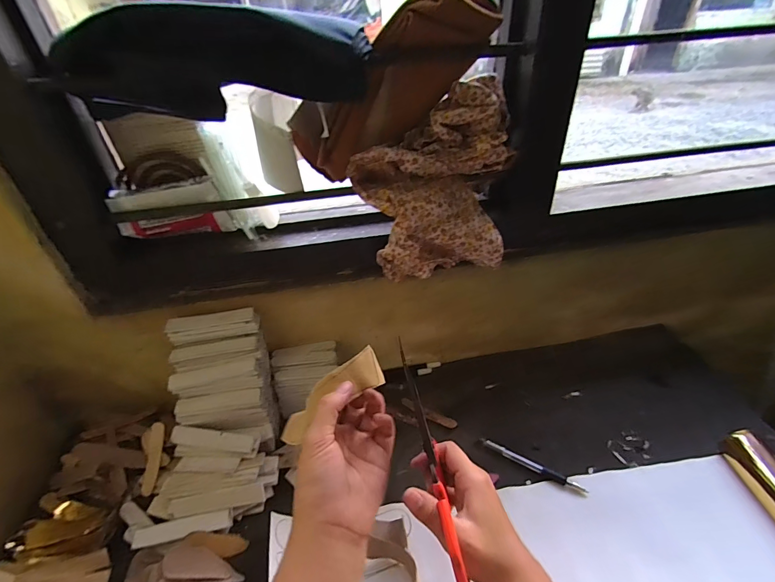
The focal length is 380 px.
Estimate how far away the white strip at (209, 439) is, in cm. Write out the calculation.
Opposite edges: (170, 435), (258, 447)
Physical size across the view ≈ 11.2 cm
Size in the image = sqrt((258 - 170)^2 + (447 - 435)^2) = 89 px
Distance = focal length * physical size / size in the image = 380 * 11.2 / 89 = 47.8 cm
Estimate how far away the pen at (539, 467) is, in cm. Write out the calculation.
Opposite edges: (479, 440), (587, 492)
Physical size across the view ≈ 15.3 cm
Size in the image = sqrt((587 - 479)^2 + (492 - 440)^2) = 120 px
Distance = focal length * physical size / size in the image = 380 * 15.3 / 120 = 48.5 cm
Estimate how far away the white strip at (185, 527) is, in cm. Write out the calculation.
Opposite edges: (125, 540), (232, 519)
Physical size across the view ≈ 12.5 cm
Size in the image = sqrt((232 - 125)^2 + (540 - 519)^2) = 109 px
Distance = focal length * physical size / size in the image = 380 * 12.5 / 109 = 43.6 cm
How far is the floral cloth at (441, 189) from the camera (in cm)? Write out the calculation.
Opposite edges: (483, 74), (483, 266)
Physical size across the view ≈ 23.8 cm
Size in the image = 266 - 74 = 192 px
Distance = focal length * physical size / size in the image = 380 * 23.8 / 192 = 47.1 cm
